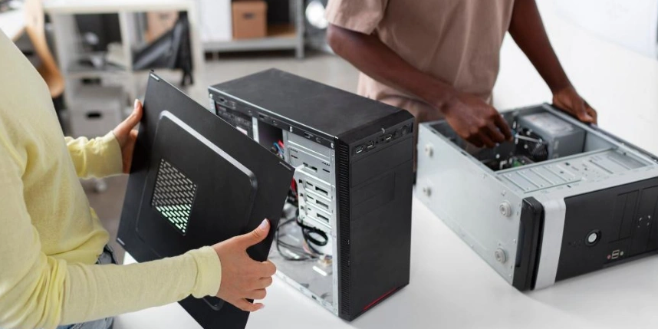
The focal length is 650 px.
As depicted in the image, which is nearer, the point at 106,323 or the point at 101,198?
the point at 106,323

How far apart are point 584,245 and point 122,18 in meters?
2.78

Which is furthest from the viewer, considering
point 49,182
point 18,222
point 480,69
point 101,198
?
point 101,198

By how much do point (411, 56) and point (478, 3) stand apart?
0.61ft

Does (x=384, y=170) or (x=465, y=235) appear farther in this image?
(x=465, y=235)

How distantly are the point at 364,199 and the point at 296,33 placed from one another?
12.6ft

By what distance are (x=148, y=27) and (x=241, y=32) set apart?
63 centimetres

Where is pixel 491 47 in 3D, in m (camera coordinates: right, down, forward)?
(0.37, -0.27, 1.49)

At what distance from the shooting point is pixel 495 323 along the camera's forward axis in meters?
1.00

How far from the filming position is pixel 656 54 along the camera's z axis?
1.72 metres

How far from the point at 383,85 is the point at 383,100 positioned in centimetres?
5

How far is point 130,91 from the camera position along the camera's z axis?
3.57m

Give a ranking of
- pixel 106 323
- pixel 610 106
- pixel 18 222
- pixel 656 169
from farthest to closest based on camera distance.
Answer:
pixel 610 106 > pixel 656 169 > pixel 106 323 > pixel 18 222

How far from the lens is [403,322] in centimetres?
100

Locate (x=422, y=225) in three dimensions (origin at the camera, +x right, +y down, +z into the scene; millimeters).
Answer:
(180, 116, 1262)

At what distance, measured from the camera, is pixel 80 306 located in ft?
2.26

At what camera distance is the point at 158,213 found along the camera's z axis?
953 millimetres

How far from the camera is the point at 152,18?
14.2 feet

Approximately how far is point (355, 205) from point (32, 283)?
0.42 meters

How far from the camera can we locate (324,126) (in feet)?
2.92

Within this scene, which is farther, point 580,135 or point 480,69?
point 480,69

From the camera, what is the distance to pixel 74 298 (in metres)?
0.68

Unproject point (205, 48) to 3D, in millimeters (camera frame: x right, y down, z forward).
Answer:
(-864, -808, 4523)
